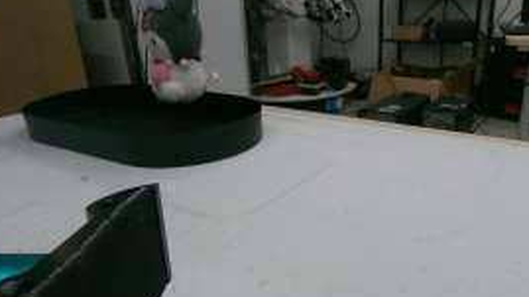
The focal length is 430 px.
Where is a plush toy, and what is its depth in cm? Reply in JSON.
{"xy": [172, 32], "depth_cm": 43.1}
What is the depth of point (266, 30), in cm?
304.0
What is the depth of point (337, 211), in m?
0.288
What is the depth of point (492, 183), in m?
0.319
